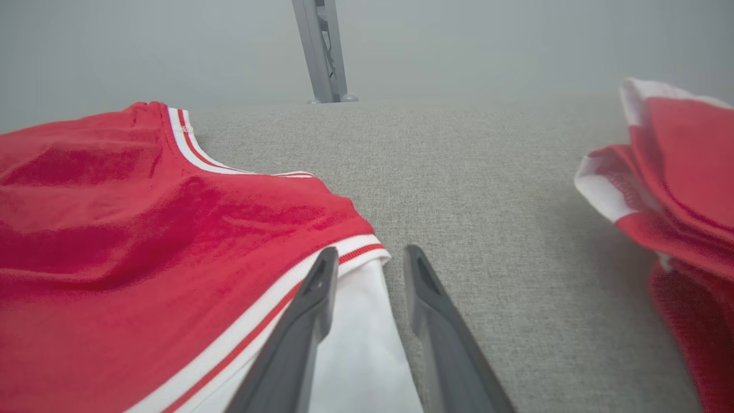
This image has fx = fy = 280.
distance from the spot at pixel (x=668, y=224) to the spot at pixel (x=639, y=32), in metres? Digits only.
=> 0.597
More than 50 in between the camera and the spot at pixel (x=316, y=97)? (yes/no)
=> No.
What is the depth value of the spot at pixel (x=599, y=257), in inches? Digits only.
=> 5.2
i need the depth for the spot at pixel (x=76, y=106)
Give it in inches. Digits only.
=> 23.9
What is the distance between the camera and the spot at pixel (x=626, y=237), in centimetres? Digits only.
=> 13.8
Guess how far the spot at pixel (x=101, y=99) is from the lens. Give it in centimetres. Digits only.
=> 59.4
